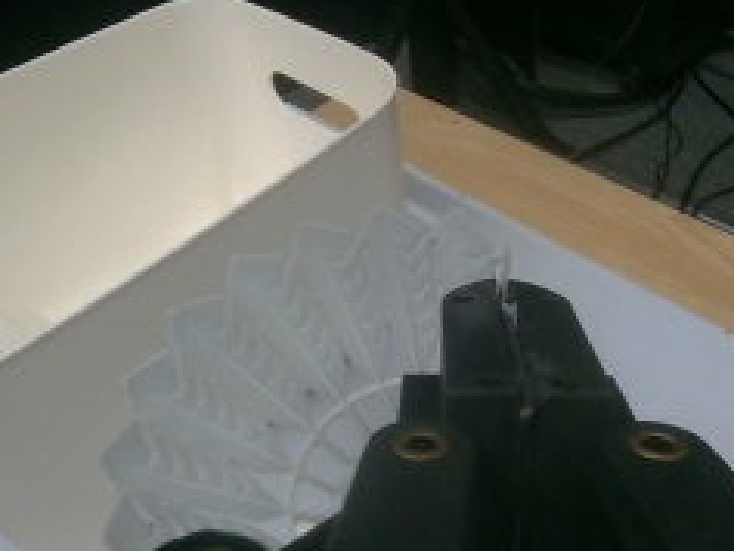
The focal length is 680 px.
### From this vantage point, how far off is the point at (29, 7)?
118.9cm.

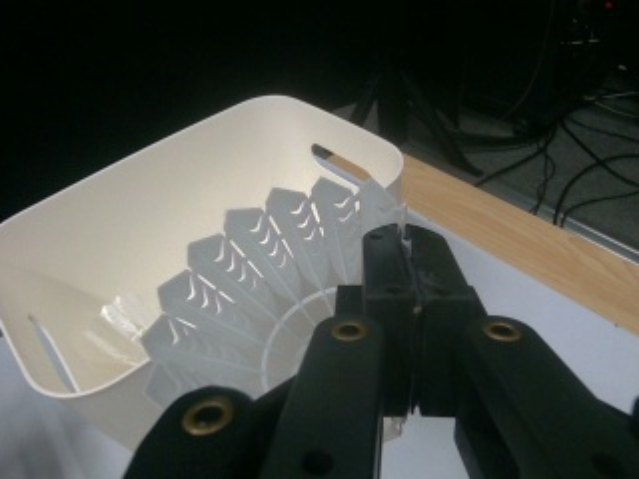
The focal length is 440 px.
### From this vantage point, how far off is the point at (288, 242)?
17.2cm.

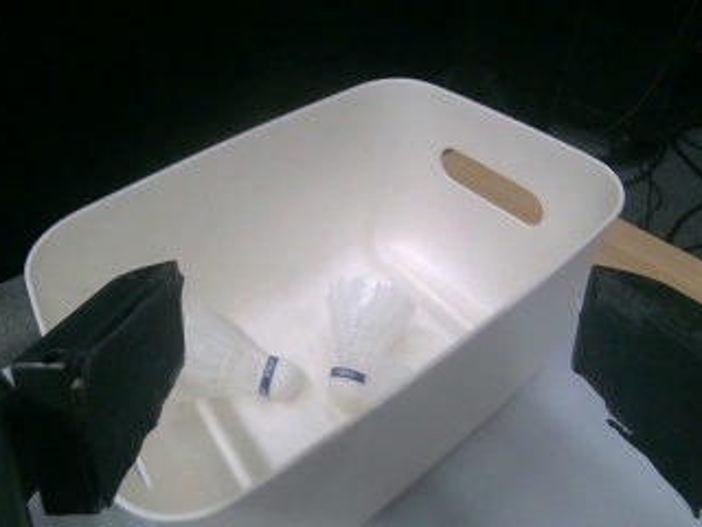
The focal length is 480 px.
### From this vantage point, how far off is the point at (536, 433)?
29.8cm.

